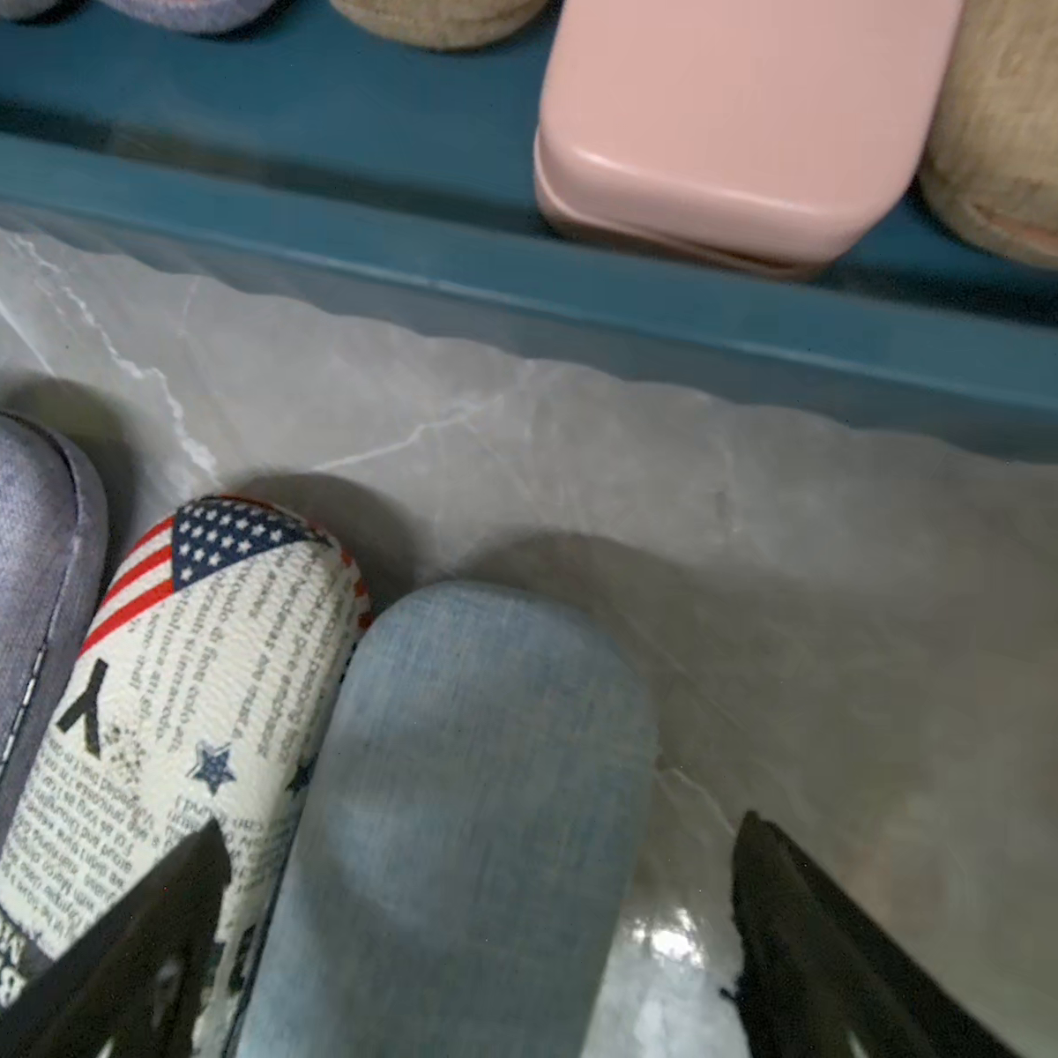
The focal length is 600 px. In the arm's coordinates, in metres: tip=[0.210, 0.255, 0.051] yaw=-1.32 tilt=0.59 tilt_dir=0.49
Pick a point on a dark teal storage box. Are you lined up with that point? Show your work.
Dark teal storage box: at (301, 160)
Going straight down, the gripper lands at: (474, 850)
Error right in the image ≈ -0.050 m
Error up in the image ≈ 0.144 m
Image right, in the arm's axes = (cos(yaw), sin(yaw)) = (cos(-1.32), sin(-1.32)) = (0.248, -0.969)
Image up, in the arm's axes = (-sin(yaw), cos(yaw)) = (0.969, 0.248)
Move = error right · image right + error up · image up = -0.050 · (0.248, -0.969) + 0.144 · (0.969, 0.248) = (0.127, 0.084) m
New position = tip + move = (0.210, 0.255) + (0.127, 0.084) = (0.337, 0.339) m
Distance to move = √(0.127² + 0.084²) = 0.152 m
Lined up (within 0.02 m)? 0.152 ≥ 0.02, so no
